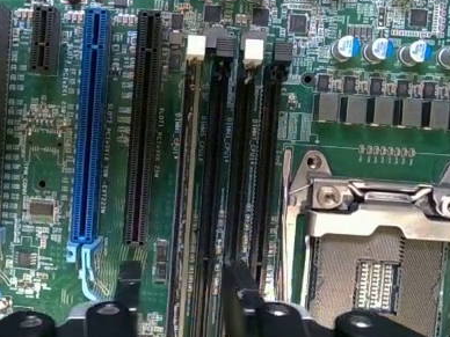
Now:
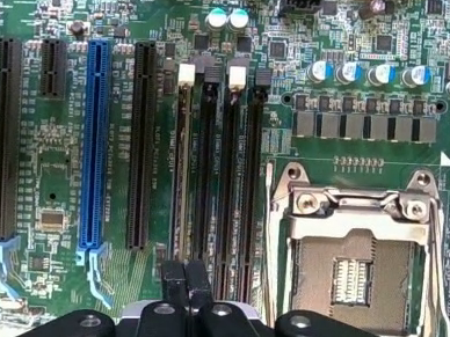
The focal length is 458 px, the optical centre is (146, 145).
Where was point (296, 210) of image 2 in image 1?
[316, 204]
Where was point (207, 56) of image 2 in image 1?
[218, 29]
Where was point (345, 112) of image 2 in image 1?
[372, 95]
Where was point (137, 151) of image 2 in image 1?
[138, 134]
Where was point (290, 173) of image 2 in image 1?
[309, 162]
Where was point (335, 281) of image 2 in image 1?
[358, 285]
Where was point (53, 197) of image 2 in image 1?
[43, 185]
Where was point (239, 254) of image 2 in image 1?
[250, 252]
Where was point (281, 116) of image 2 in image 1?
[300, 98]
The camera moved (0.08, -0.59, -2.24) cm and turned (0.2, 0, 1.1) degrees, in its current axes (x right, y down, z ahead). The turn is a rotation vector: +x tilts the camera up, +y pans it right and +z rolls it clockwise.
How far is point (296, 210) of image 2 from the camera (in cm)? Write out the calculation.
Match in image 1: (316, 204)
Lens distortion: small
Corrected for the turn = (316, 204) rotated by (-0.2, 0, -1.1) degrees = (317, 202)
Shift in x = 317 - 296 = 21 px
Pixels from centre = 317 - 146 = 171 px
Depth = (focal length · move right - pixels from centre · move ahead) / shift = (458 · 0.08 - 171 · (-2.24)) / 21 = (36.64 - (-383.04)) / 21 = 419.68 / 21 = 20.0 cm
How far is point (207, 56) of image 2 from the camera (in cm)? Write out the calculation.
Match in image 1: (218, 29)
Lens distortion: small
Corrected for the turn = (218, 29) rotated by (-0.2, 0, -1.1) degrees = (216, 29)
Shift in y = 29 - 56 = -27 px
Pixels from centre = 29 - 145 = -116 px
Depth = (focal length · move down - pixels from centre · move ahead) / shift = (458 · (-0.59) - (-116) · (-2.24)) / (-27) = (-270.22 - 259.84) / (-27) = -530.06 / (-27) = 19.6 cm
